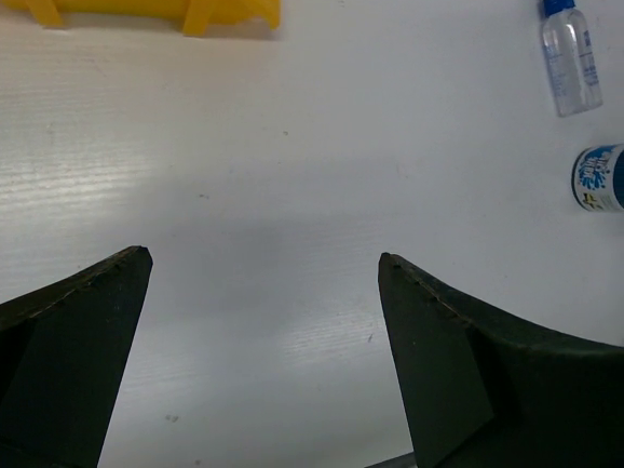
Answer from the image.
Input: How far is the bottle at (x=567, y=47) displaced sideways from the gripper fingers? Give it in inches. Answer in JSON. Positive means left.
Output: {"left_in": -10.2}
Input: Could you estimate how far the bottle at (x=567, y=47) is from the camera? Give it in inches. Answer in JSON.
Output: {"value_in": 14.6}
